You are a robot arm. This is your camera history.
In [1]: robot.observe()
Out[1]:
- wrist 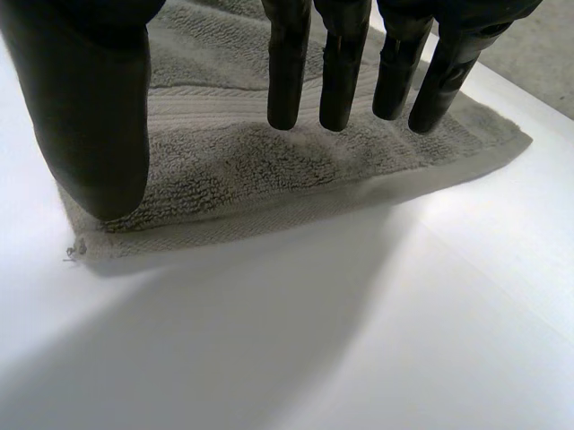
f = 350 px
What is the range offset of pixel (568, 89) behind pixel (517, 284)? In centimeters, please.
approximately 36.1 cm

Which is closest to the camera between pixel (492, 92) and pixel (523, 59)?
pixel (492, 92)

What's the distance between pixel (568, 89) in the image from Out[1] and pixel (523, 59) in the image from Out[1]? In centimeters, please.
approximately 8.2 cm

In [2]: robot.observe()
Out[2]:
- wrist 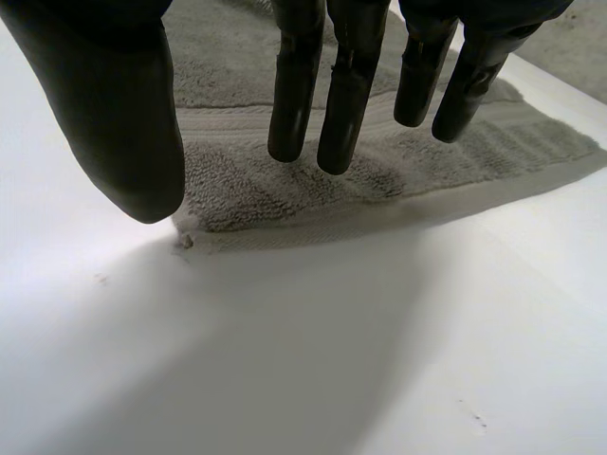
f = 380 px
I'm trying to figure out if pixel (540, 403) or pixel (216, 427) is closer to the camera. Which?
pixel (216, 427)

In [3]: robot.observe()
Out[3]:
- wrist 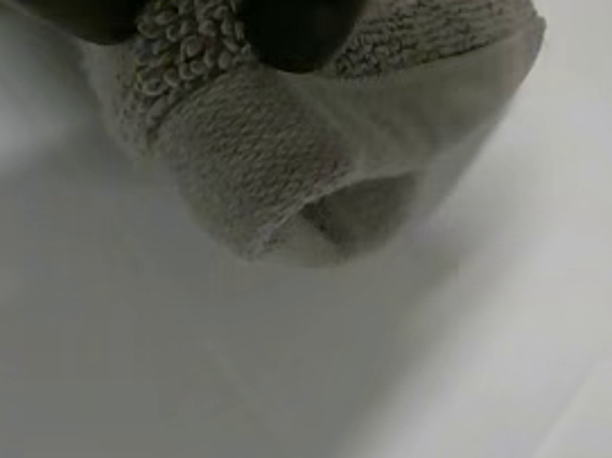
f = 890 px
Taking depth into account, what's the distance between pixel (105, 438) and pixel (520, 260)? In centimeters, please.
approximately 14.4 cm

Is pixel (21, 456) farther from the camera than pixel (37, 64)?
no

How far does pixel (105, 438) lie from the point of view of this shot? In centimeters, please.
approximately 16.3 cm

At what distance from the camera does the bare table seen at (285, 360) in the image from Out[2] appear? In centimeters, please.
approximately 12.8 cm

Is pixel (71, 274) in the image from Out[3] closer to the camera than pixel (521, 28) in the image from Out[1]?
yes

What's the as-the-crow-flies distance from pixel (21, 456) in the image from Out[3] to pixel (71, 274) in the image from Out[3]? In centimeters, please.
approximately 3.5 cm

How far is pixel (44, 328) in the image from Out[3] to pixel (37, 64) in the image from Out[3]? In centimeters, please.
approximately 5.8 cm

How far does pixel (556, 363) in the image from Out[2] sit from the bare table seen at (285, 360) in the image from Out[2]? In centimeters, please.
approximately 12.2 cm

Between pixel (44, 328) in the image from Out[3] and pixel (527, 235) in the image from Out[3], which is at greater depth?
pixel (527, 235) in the image from Out[3]

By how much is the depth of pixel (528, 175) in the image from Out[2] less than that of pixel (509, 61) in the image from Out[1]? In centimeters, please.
31.7 cm

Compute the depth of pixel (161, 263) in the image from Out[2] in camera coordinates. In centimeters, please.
approximately 13.9 cm

